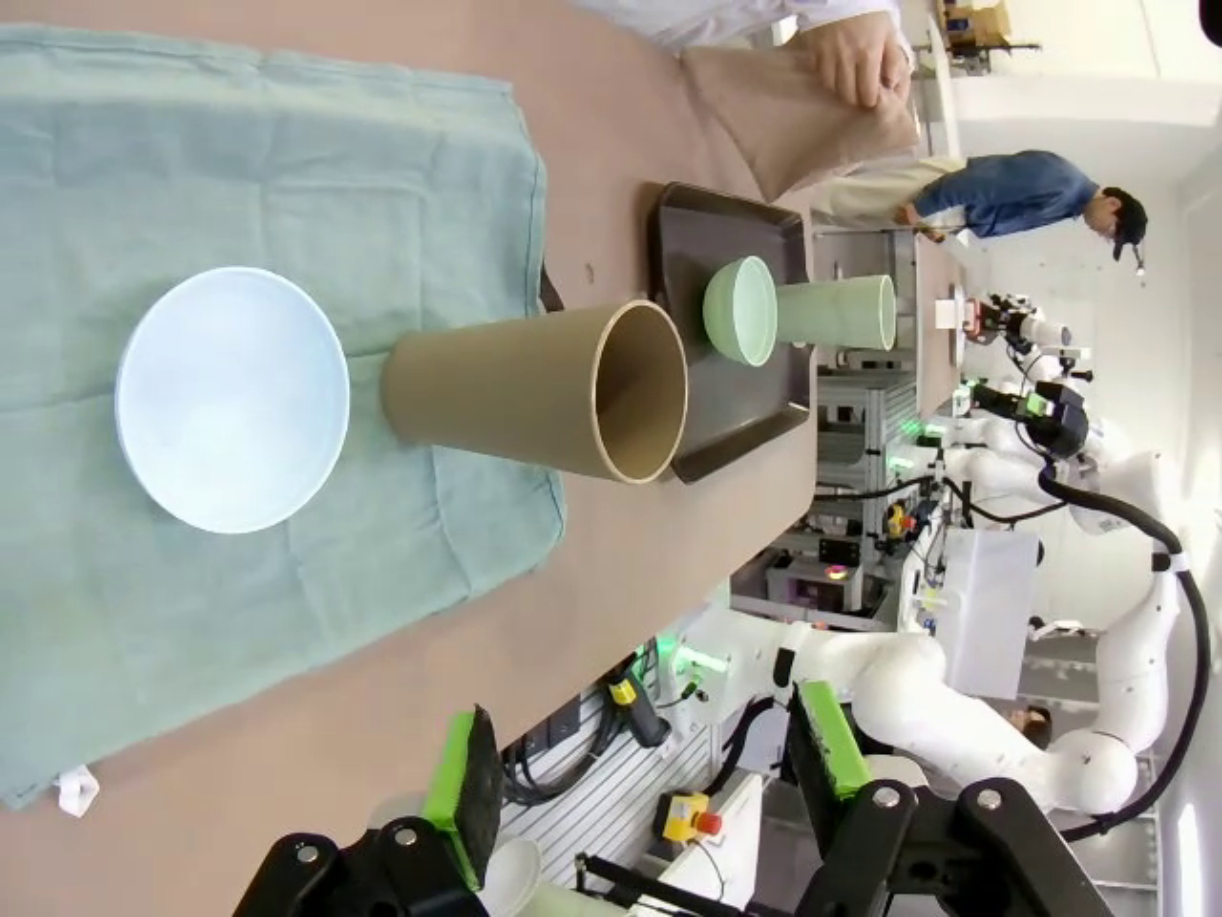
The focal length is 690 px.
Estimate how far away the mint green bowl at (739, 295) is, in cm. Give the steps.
Physical size ≈ 10.8 cm
Edge pixels: (739, 260), (739, 362)
Size in the image = 362 − 260 = 102 px
Distance = focal length × physical size ÷ size in the image = 690 × 10.8 ÷ 102 = 73.1 cm
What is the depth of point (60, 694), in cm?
23.3
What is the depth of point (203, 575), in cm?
31.2
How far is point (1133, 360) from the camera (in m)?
3.069
